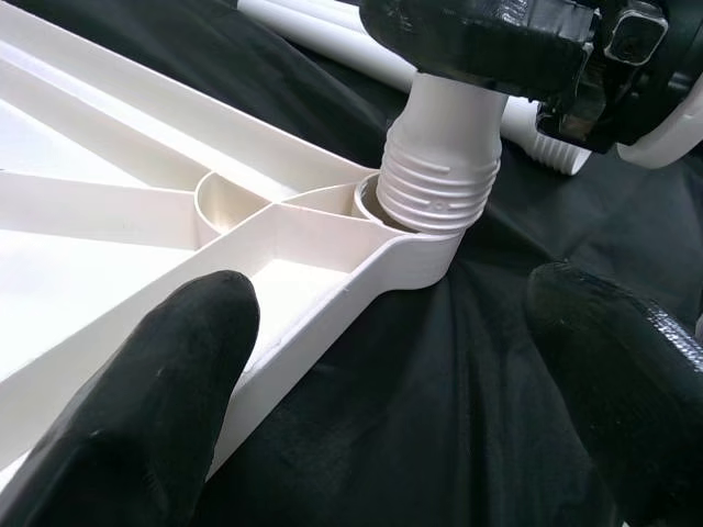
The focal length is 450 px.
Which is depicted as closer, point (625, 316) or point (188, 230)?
point (625, 316)

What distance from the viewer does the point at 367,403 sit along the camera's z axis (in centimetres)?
19.7

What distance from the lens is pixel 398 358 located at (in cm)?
21.8

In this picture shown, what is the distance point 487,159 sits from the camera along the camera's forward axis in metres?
0.19

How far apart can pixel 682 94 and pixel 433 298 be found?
156 mm

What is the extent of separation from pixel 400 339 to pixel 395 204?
73 mm

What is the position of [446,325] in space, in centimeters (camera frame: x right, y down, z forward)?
(4.8, 3.5, 24.1)

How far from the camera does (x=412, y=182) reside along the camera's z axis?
0.627 ft

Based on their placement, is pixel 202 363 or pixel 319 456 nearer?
pixel 202 363

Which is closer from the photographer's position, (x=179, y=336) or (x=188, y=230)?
(x=179, y=336)

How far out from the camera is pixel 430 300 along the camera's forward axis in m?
0.25

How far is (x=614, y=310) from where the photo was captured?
2.86 inches

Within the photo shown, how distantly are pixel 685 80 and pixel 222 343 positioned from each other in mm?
137

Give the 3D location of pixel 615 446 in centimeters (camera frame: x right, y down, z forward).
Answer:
(4.1, 2.9, 7.0)

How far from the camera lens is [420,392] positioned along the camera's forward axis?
0.678ft

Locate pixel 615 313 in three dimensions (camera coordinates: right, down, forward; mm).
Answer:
(42, 8, 72)

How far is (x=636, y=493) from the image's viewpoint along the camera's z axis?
0.219 feet

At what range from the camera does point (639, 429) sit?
65 mm

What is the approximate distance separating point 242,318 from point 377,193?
13.0cm

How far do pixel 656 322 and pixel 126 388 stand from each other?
7.8cm
